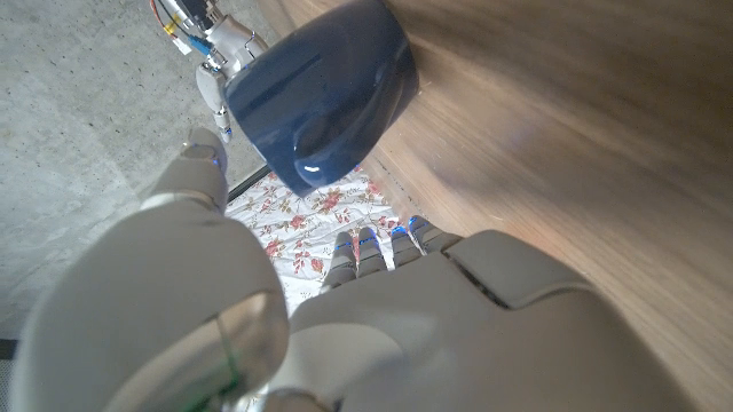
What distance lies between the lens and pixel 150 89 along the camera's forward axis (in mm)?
773

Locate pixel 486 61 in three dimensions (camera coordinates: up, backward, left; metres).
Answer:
(0.058, -0.108, -0.053)

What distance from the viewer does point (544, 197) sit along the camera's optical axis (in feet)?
0.409

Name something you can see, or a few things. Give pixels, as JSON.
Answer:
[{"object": "mug", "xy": [324, 97]}]

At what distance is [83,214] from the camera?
0.904 m

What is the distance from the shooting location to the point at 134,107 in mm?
779

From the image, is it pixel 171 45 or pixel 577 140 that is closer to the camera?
pixel 577 140

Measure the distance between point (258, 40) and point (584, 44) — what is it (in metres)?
0.447

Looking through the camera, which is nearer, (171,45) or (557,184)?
(557,184)

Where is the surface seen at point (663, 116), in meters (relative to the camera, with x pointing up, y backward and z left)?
(0.023, -0.066, -0.078)

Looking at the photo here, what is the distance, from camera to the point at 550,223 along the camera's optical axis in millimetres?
133

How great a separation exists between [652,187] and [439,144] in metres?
0.130

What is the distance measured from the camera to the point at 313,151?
0.124m

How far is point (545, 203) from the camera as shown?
126 millimetres

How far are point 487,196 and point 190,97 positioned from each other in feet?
3.193

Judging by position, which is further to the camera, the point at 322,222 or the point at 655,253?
the point at 322,222

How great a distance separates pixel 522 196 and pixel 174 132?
105.7 cm

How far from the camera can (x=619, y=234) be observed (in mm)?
99
